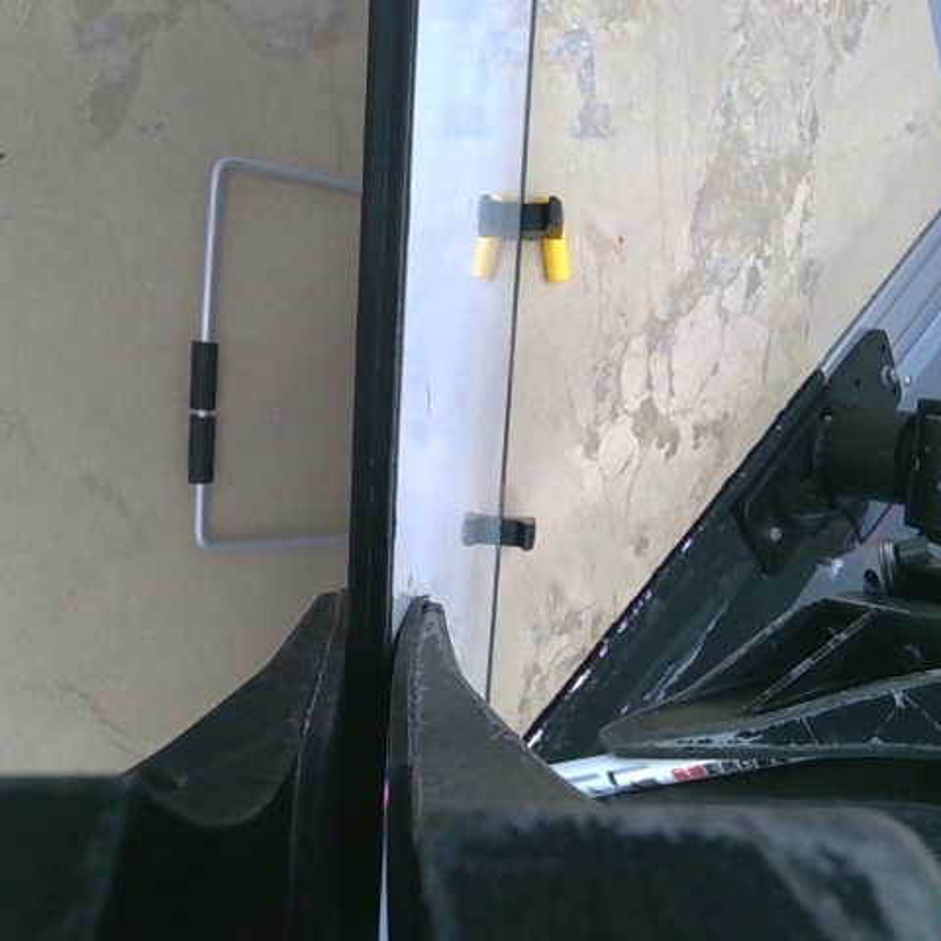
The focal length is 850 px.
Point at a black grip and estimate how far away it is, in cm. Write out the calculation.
Position in the image: (202, 422)
Edges: (201, 416), (201, 483)
Size in the image = 483 - 416 = 67 px
Real size ≈ 2.7 cm
Depth = focal length · real size / size in the image = 850 · 2.7 / 67 = 34.3 cm
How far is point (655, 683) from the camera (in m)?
0.53
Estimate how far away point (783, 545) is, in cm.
58.3
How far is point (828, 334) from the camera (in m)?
0.59
